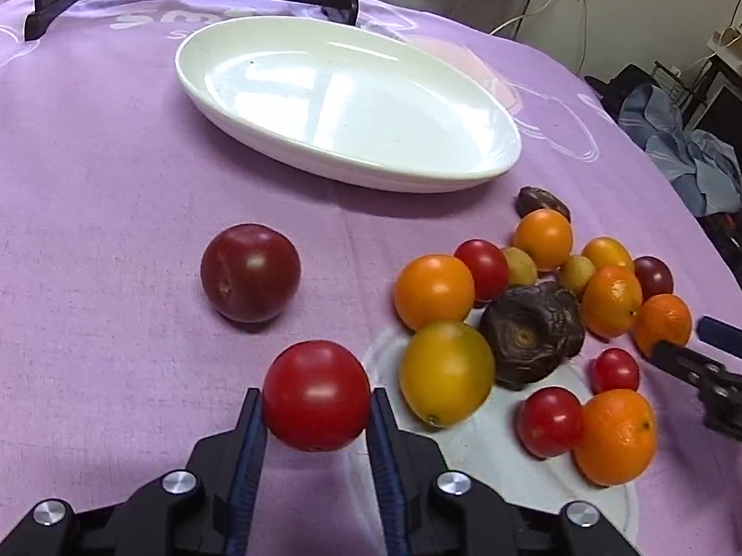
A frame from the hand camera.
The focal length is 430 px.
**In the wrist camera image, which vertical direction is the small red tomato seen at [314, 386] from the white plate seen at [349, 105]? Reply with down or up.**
down

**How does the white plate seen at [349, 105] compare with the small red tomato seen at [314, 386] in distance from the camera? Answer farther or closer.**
farther

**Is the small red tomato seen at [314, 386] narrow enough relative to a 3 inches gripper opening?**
Yes

